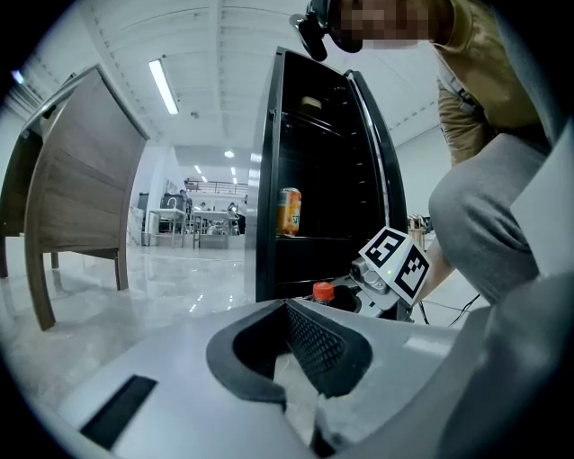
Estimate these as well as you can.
How far from the camera would you say the surface at (216,141) is (cm)? Format: JSON
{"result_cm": 306}
Now determine: the surface at (218,213) or the red cap at pixel (322,292), which is farther from the camera? Format: JSON
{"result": "surface at (218,213)"}
Going by depth from the camera, is the surface at (241,125) the nearer one relative to the surface at (375,273)? Format: JSON
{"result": false}
Let me know how far beyond the surface at (200,262) the surface at (216,115) sits along the viewing direction. (Unit: cm) Format: JSON
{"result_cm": 98}
